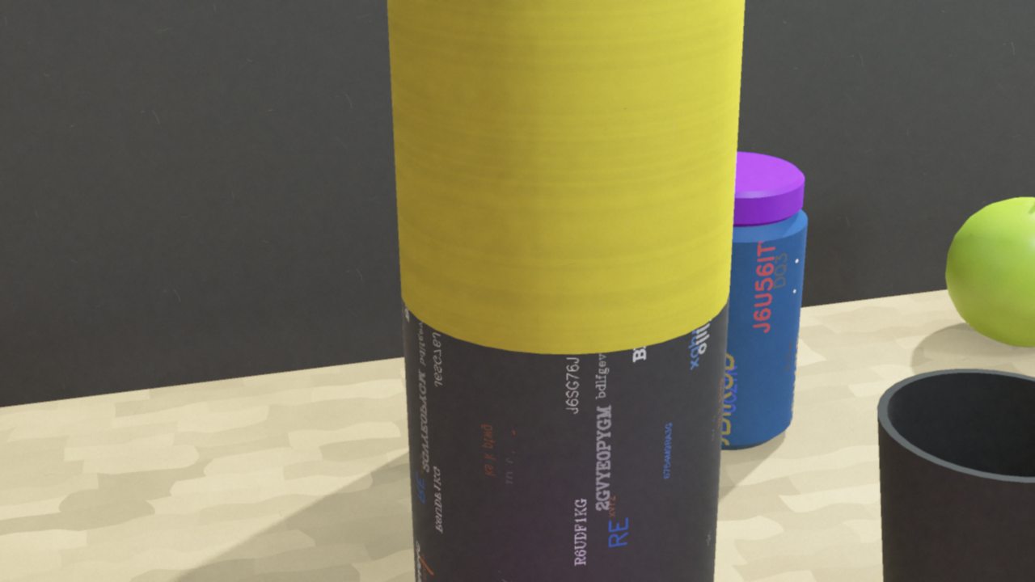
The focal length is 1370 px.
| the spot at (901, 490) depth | 41.8 cm |
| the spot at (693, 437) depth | 35.4 cm |
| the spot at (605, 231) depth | 31.7 cm |
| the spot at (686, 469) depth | 35.6 cm |
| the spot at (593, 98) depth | 30.5 cm |
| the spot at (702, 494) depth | 36.6 cm |
